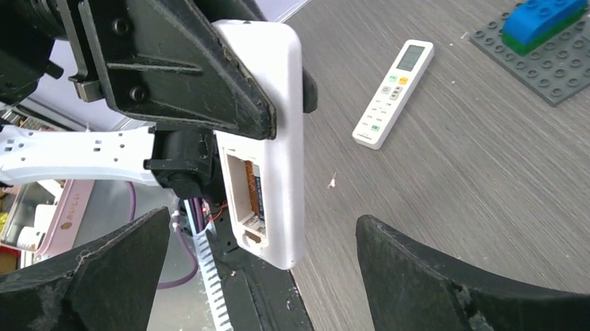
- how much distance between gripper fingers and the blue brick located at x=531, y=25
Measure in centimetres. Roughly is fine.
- Looks like 37 cm.
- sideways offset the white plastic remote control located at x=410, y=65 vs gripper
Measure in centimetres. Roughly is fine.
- Maybe 18 cm to the right.
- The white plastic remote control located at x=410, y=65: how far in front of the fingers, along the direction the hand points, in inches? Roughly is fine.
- 12 in more.
